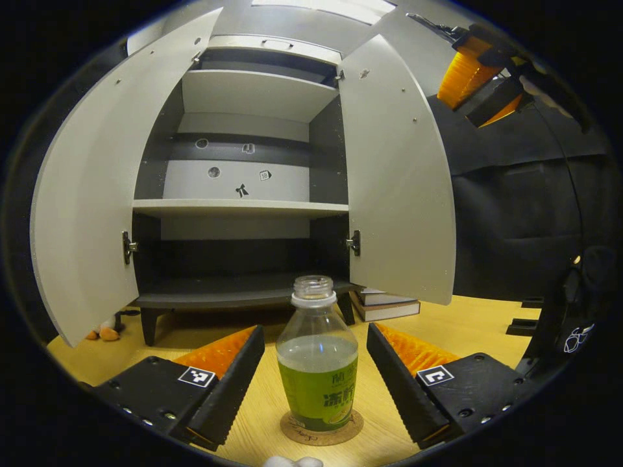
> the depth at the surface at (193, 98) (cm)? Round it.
44 cm.
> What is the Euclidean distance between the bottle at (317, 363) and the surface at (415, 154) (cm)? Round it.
34 cm.
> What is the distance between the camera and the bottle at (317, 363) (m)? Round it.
0.10 m.
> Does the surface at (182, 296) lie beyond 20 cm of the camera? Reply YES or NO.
YES.
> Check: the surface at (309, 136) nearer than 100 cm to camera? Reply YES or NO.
YES.
